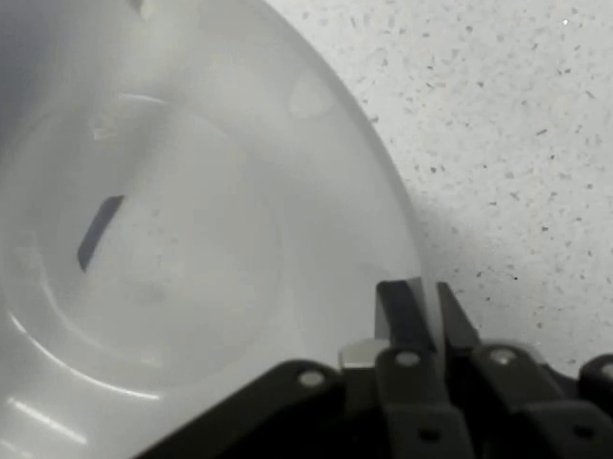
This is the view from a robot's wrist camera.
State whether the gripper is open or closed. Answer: Nearly closed, around the bowl's rim
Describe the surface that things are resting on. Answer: A white speckled countertop
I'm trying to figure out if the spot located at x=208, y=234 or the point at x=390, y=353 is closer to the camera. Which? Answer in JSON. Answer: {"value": "point at x=390, y=353"}
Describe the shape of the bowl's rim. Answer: The visible part of the rim is a smooth curve, suggesting a round bowl.
